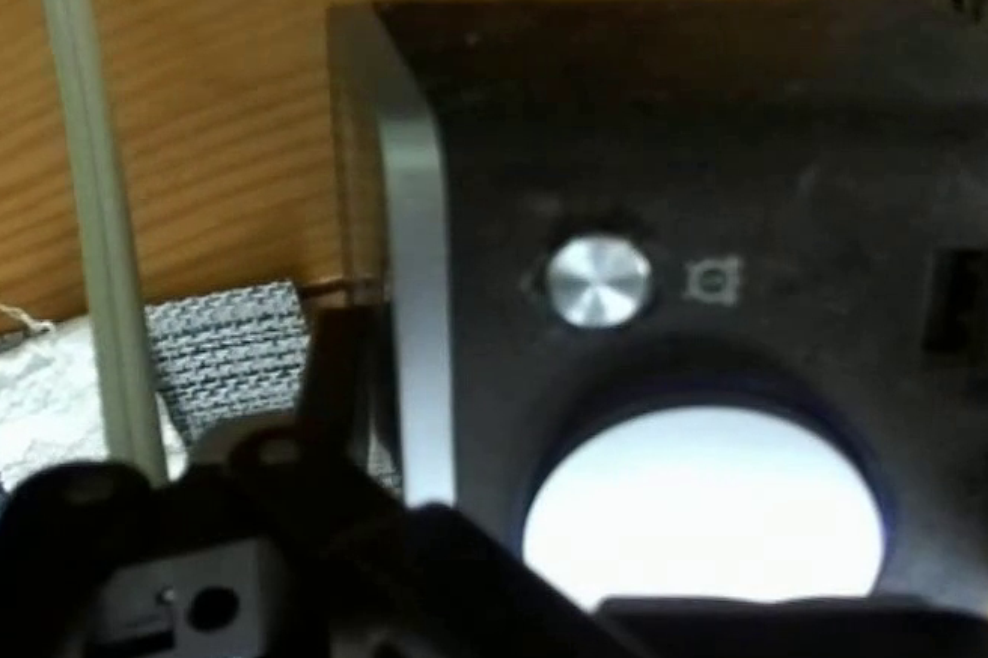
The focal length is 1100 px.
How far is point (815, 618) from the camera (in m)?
0.095
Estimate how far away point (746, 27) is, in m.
0.139
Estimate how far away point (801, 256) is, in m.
0.117
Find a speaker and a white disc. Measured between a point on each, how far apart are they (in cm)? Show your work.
Speaker: pixel (710, 208), depth ~ 11.5 cm
White disc: pixel (704, 506), depth ~ 12.3 cm
Offset in the image plane ~ 3.3 cm
Depth offset = 12.3 - 11.5 = 0.8 cm
Distance = sqrt(offset in the image plane**2 + depth offset**2) = sqrt(3.3**2 + 0.8**2) = 3.4 cm
